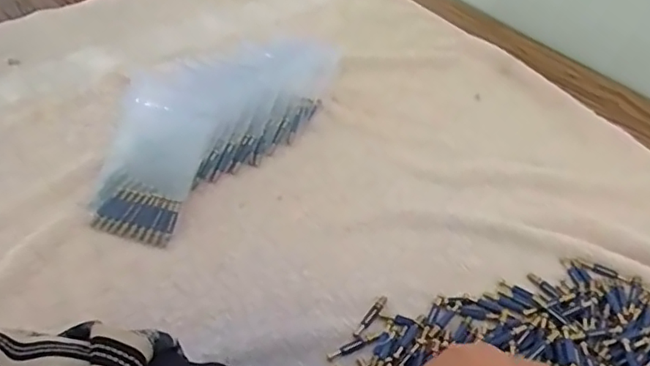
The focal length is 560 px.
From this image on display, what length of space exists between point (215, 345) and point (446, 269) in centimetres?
18.5

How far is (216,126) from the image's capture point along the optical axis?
0.491 m

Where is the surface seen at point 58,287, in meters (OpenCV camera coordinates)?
(-0.199, 0.078, 0.419)

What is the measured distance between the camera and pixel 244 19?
0.670 meters

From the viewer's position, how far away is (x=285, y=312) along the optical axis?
1.335ft

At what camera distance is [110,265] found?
437 mm

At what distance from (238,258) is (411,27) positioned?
38.9 centimetres

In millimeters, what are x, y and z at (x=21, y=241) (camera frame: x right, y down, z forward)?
(-245, 47, 451)

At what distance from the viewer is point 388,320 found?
1.328 ft

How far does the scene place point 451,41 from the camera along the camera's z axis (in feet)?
2.177

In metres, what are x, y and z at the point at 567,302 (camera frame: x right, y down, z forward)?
(0.178, 0.088, 0.411)

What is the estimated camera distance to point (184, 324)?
0.400 m

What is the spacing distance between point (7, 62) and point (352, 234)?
0.433 m

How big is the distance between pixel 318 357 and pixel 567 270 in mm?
209

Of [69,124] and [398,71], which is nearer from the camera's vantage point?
[69,124]

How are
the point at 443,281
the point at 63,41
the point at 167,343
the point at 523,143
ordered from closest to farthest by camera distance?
the point at 167,343, the point at 443,281, the point at 523,143, the point at 63,41

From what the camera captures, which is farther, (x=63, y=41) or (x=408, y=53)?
(x=63, y=41)

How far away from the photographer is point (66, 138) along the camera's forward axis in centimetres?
53.8

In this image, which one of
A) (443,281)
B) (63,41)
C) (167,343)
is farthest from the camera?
(63,41)

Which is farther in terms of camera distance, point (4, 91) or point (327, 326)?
point (4, 91)

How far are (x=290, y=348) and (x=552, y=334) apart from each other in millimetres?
182

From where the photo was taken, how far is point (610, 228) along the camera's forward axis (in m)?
0.469

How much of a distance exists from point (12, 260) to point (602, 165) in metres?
0.512
